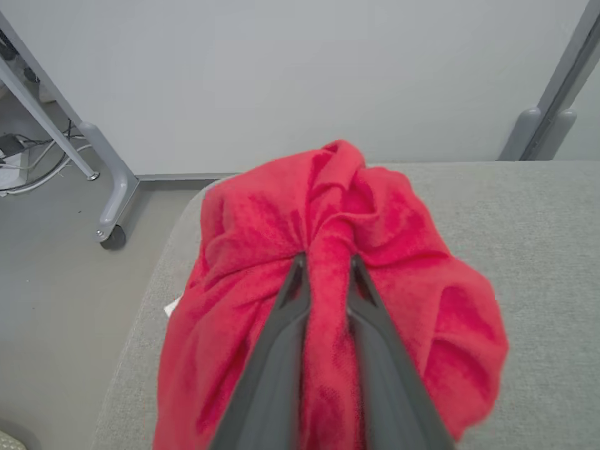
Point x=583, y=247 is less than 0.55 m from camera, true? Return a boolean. true
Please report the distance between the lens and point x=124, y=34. about 0.565 m
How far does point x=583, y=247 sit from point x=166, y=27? about 0.666 m
